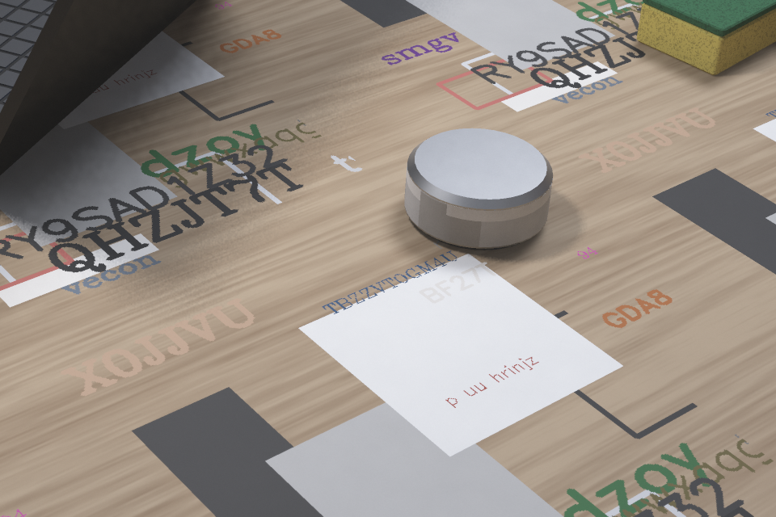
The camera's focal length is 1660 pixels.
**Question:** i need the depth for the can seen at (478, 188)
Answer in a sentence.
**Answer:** The can seen at (478, 188) is at a depth of 36.9 inches.

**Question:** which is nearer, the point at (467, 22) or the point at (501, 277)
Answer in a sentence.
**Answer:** Between the point at (467, 22) and the point at (501, 277), the lens is nearest to the point at (501, 277).

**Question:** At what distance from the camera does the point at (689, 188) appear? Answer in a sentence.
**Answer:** Relative to the camera, the point at (689, 188) sits at a depth of 40.0 inches.

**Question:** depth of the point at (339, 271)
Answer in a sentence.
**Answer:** Looking through the camera, the point at (339, 271) is about 36.4 inches away.

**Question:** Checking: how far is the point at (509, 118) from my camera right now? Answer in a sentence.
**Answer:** The distance between the lens and the point at (509, 118) is 42.2 inches.

